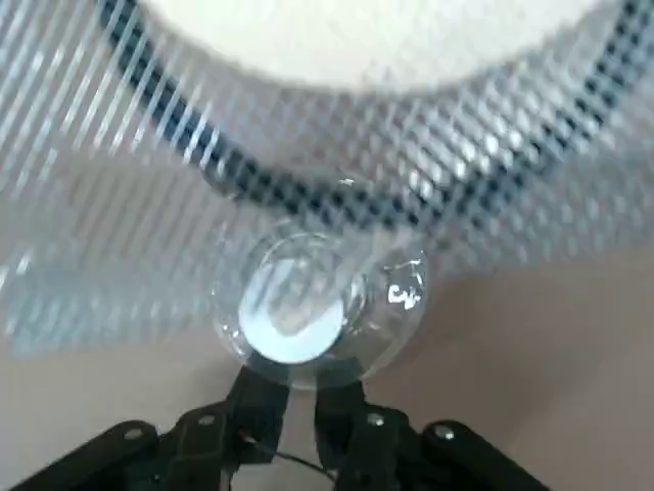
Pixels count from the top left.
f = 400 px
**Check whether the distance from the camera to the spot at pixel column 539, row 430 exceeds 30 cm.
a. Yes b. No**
b

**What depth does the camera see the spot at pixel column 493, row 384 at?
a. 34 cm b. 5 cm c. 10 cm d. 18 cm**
d

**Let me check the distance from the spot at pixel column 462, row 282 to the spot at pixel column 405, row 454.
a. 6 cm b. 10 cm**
b

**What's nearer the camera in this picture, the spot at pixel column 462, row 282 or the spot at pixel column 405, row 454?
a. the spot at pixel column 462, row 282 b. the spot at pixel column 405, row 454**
b

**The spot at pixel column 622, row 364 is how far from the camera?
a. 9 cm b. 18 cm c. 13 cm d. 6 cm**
b

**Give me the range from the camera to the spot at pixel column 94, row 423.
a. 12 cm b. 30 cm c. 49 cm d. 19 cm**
d

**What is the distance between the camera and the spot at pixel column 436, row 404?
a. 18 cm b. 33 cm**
a

